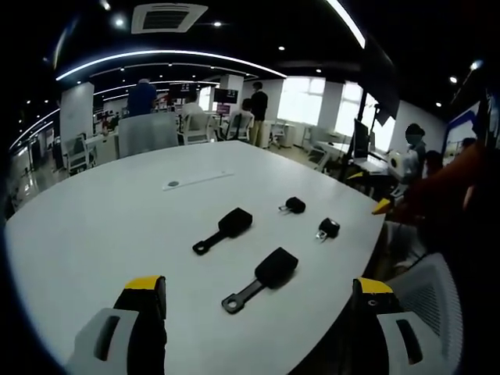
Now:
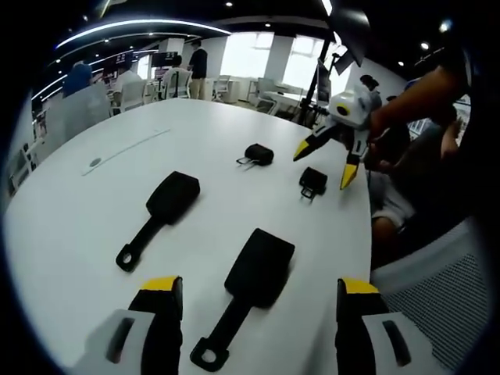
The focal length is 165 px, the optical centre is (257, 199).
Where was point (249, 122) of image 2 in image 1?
[297, 176]
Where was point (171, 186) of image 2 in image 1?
[234, 216]
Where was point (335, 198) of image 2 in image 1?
[343, 241]
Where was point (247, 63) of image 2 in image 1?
[302, 108]
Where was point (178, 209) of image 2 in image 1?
[237, 230]
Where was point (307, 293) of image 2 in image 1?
[301, 290]
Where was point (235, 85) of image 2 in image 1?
[291, 130]
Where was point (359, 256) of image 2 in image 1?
[347, 281]
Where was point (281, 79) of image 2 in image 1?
[333, 127]
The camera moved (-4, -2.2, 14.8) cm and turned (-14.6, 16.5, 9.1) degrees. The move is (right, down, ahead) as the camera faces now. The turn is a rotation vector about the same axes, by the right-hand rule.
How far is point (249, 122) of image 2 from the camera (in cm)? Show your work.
Same point in image 1: (297, 176)
Lens distortion: too large to triangulate
Depth ≈ 55.3 cm
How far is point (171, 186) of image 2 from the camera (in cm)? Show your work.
Same point in image 1: (234, 216)
Lens distortion: too large to triangulate
Depth ≈ 20.5 cm
